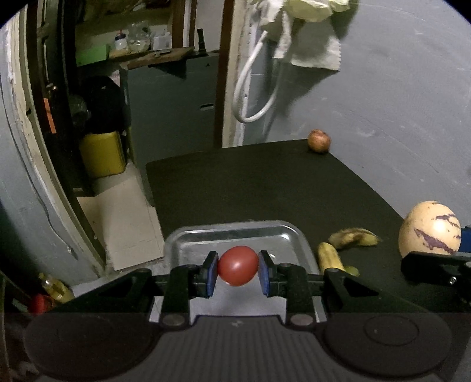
Q1. Determine the physical width of the red tomato located at 238,266. [m]
A1. Around 0.028 meters across.

Q2. Tell me which of the red tomato located at 238,266 and the metal tray is more distant from the lens.
A2. The metal tray.

Q3. So how far is the red tomato located at 238,266 from the metal tray located at 188,246 (m)?
A3. Close to 0.170 meters.

